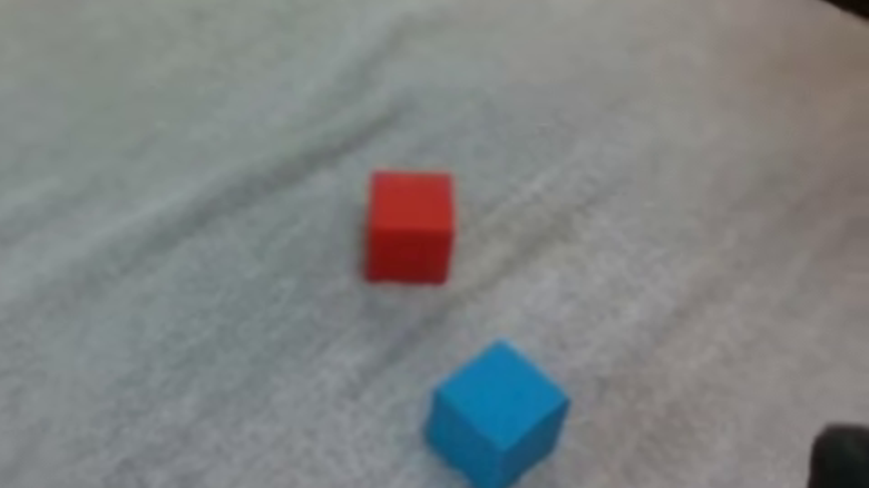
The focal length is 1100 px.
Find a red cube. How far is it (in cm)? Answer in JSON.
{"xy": [410, 224], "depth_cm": 53.7}
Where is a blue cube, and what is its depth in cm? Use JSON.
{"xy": [496, 418], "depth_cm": 45.7}
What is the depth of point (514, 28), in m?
0.740
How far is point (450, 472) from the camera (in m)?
0.488
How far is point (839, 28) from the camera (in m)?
0.740
